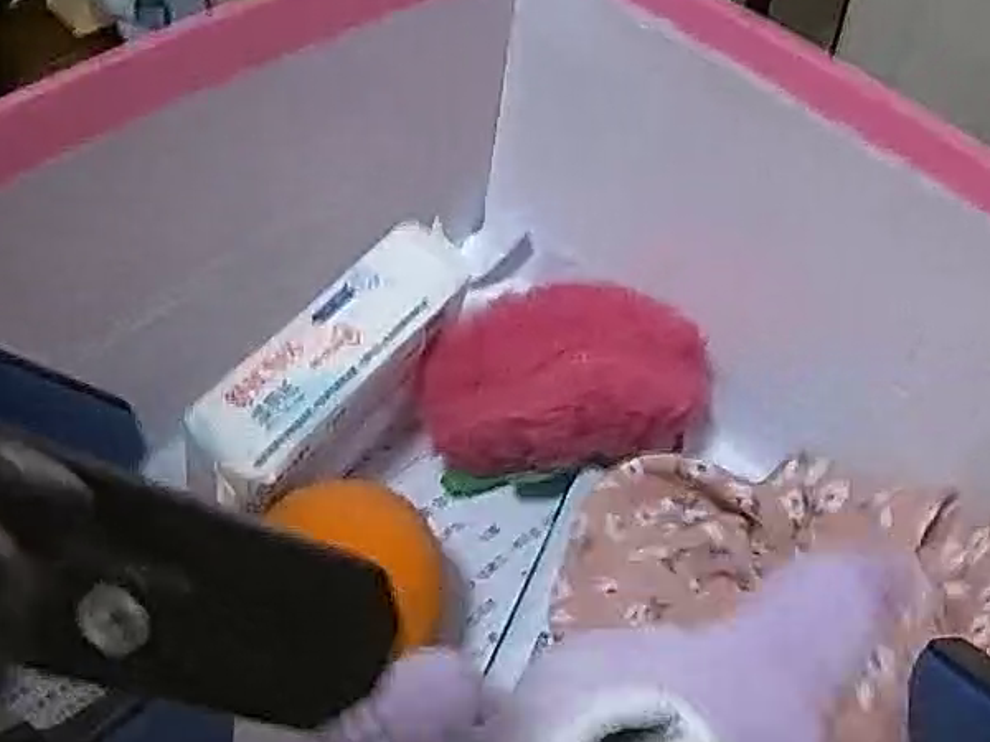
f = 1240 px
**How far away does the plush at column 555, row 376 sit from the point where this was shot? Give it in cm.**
25.8 centimetres.

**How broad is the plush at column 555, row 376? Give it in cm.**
4.0 centimetres.

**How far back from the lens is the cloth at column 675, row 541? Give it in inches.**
9.0 inches.

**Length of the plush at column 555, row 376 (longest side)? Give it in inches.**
2.5 inches.

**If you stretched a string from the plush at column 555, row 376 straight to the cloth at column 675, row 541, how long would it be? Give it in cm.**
4.8 centimetres.

